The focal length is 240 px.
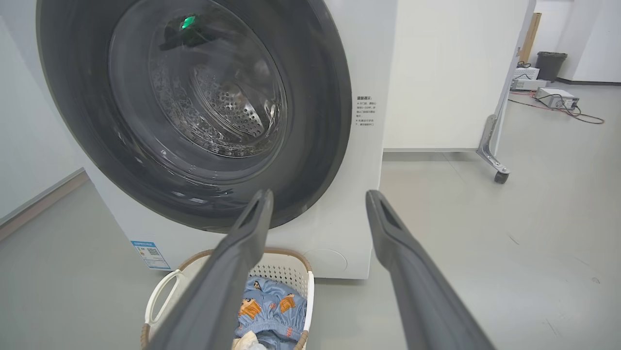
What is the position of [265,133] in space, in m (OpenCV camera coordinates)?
(-0.074, -0.103, 0.407)

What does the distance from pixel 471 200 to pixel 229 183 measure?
0.889m

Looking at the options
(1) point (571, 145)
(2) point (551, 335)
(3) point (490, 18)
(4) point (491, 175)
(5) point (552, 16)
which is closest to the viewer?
(2) point (551, 335)

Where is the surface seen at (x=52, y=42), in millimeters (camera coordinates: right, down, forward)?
(-303, -179, 265)

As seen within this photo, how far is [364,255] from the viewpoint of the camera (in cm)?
54.2

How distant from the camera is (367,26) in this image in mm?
299

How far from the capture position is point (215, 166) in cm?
44.0

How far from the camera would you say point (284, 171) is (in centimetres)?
39.8

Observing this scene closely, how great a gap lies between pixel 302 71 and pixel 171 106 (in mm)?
229

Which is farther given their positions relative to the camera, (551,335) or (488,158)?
(488,158)

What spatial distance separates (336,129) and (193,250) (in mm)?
458

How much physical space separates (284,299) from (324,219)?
19.0cm

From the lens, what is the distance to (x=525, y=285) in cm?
58.5

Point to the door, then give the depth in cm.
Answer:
[320, 121], 34.4 cm

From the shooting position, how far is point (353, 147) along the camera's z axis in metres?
0.393

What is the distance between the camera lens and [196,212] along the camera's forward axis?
0.438 meters

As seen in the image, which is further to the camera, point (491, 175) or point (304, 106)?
point (491, 175)

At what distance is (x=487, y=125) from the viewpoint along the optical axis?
40.51 inches
